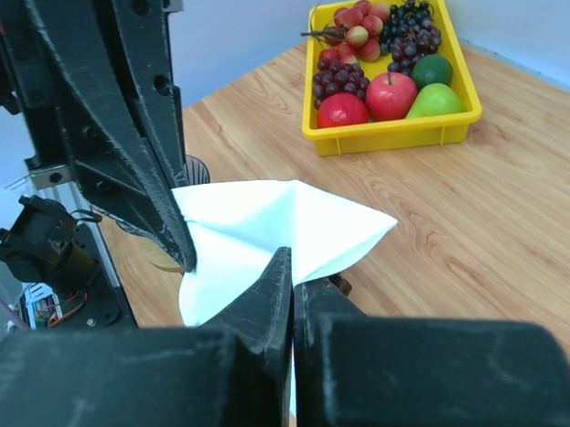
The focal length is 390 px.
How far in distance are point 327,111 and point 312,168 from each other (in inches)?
3.50

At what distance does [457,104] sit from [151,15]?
18.81 inches

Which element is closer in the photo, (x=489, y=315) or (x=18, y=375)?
(x=18, y=375)

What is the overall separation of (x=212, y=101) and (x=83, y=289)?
16.33 inches

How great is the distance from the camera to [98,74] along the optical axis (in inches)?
6.26

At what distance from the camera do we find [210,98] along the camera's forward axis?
30.44 inches

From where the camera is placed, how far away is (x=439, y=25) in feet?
2.22

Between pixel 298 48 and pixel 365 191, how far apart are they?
1.350 ft

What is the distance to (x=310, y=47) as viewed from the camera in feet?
2.28

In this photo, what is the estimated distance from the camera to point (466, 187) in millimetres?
522

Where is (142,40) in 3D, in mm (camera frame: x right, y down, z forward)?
(-61, -74, 167)

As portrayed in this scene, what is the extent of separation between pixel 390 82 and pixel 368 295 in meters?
0.32

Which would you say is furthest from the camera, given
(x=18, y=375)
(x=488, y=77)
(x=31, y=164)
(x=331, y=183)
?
(x=488, y=77)

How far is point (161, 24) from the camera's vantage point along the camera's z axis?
0.17 m

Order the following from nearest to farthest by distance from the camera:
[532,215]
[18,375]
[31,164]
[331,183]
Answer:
[18,375] < [31,164] < [532,215] < [331,183]

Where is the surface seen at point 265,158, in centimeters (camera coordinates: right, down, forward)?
(-3.1, -8.9, 63.9)

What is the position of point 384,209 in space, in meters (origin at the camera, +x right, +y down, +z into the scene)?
(0.136, -0.005, 0.531)

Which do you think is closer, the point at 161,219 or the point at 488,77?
the point at 161,219

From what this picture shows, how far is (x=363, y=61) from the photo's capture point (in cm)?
72.5

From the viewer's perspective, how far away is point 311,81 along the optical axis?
63.2cm

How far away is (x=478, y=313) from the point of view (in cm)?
42.5

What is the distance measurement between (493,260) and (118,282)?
1.622 ft

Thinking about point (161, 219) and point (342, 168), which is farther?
point (342, 168)
